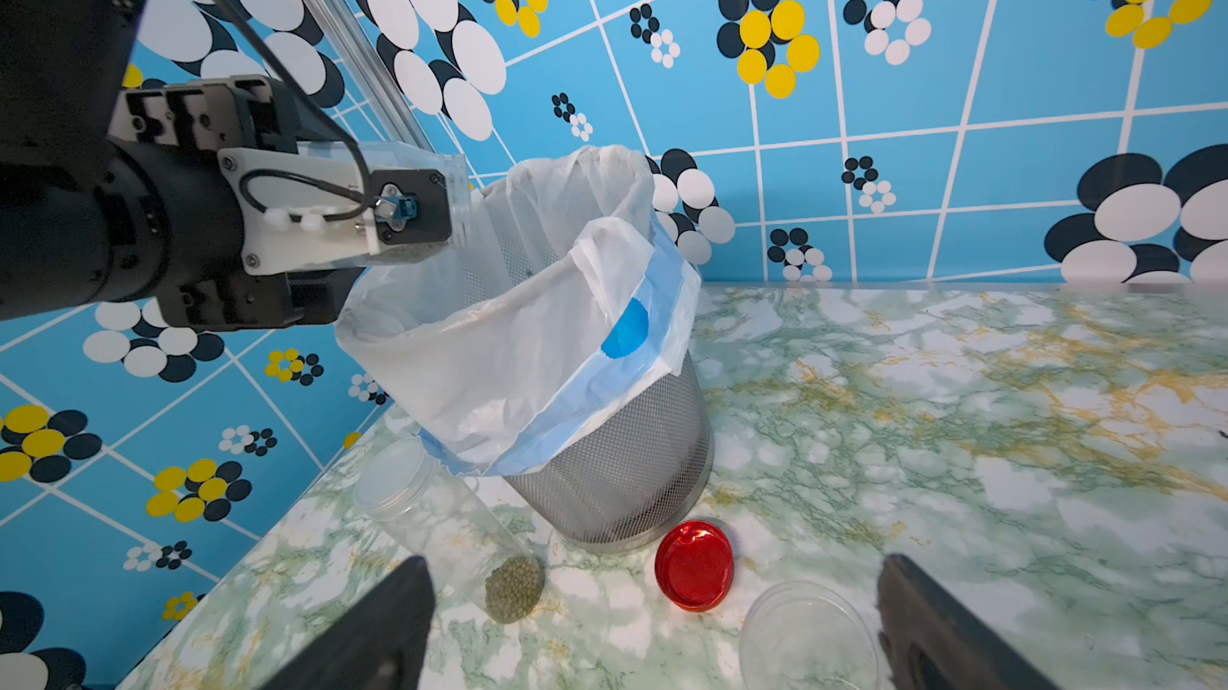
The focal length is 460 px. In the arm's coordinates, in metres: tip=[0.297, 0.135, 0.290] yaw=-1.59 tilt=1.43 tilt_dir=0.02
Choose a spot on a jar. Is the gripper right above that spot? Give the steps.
Jar: pixel (414, 498)
Going straight down, the gripper lands: below the picture
Gap right in the picture: about -0.206 m
Gap up in the picture: about 0.143 m
Picture right, in the arm's axes = (cos(yaw), sin(yaw)) = (cos(-1.59), sin(-1.59)) = (-0.019, -1.000)
Picture up, in the arm's axes = (-sin(yaw), cos(yaw)) = (1.000, -0.019)
Move = gap right * picture right + gap up * picture up = -0.206 * (-0.019, -1.000) + 0.143 * (1.000, -0.019) = (0.147, 0.203) m
Target = tip + move = (0.297, 0.135) + (0.147, 0.203) = (0.444, 0.338) m
Distance to move = sqrt(0.147^2 + 0.203^2) = 0.251 m
Lined up (within 0.02 m)? 0.251 >= 0.02, so no
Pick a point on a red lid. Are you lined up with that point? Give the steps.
Red lid: pixel (693, 561)
Going straight down, the gripper lands: below the picture
Gap right in the picture: about -0.047 m
Gap up in the picture: about 0.158 m
Picture right, in the arm's axes = (cos(yaw), sin(yaw)) = (cos(-1.59), sin(-1.59)) = (-0.019, -1.000)
Picture up, in the arm's axes = (-sin(yaw), cos(yaw)) = (1.000, -0.019)
Move = gap right * picture right + gap up * picture up = -0.047 * (-0.019, -1.000) + 0.158 * (1.000, -0.019) = (0.159, 0.044) m
Target = tip + move = (0.297, 0.135) + (0.159, 0.044) = (0.456, 0.179) m
Distance to move = sqrt(0.159^2 + 0.044^2) = 0.165 m
Lined up (within 0.02 m)? 0.165 >= 0.02, so no
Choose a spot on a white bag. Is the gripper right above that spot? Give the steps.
White bag: pixel (514, 335)
Going straight down, the gripper lands: below the picture
Gap right in the picture: about -0.086 m
Gap up in the picture: about 0.154 m
Picture right, in the arm's axes = (cos(yaw), sin(yaw)) = (cos(-1.59), sin(-1.59)) = (-0.019, -1.000)
Picture up, in the arm's axes = (-sin(yaw), cos(yaw)) = (1.000, -0.019)
Move = gap right * picture right + gap up * picture up = -0.086 * (-0.019, -1.000) + 0.154 * (1.000, -0.019) = (0.156, 0.083) m
Target = tip + move = (0.297, 0.135) + (0.156, 0.083) = (0.453, 0.218) m
Distance to move = sqrt(0.156^2 + 0.083^2) = 0.177 m
Lined up (within 0.02 m)? 0.177 >= 0.02, so no
